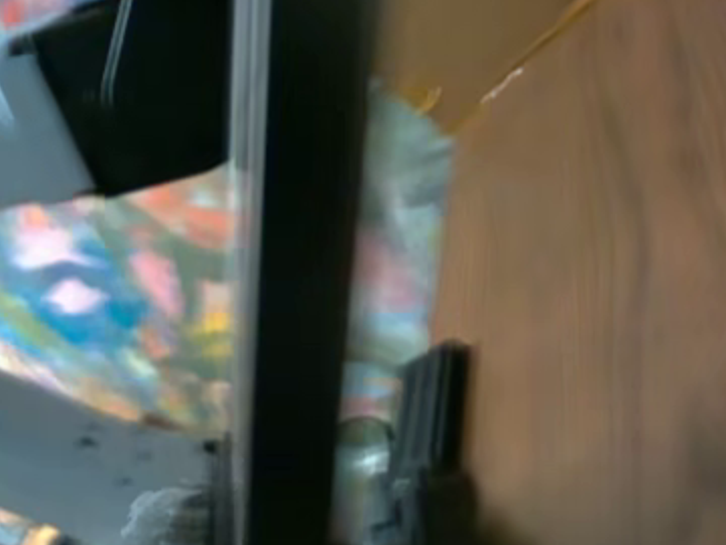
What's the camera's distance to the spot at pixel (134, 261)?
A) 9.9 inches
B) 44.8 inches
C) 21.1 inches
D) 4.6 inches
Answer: B) 44.8 inches
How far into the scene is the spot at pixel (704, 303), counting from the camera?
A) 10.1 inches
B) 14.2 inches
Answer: B) 14.2 inches
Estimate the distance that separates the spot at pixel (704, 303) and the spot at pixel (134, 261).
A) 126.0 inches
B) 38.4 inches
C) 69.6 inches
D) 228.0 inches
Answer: B) 38.4 inches
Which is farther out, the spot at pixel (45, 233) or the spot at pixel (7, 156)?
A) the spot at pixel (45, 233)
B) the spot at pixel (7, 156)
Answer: A) the spot at pixel (45, 233)
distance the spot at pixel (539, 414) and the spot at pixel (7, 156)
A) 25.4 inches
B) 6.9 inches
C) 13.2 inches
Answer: C) 13.2 inches
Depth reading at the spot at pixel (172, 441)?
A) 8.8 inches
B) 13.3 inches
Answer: B) 13.3 inches
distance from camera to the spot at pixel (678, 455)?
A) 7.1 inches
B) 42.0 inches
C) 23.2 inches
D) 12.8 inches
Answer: D) 12.8 inches
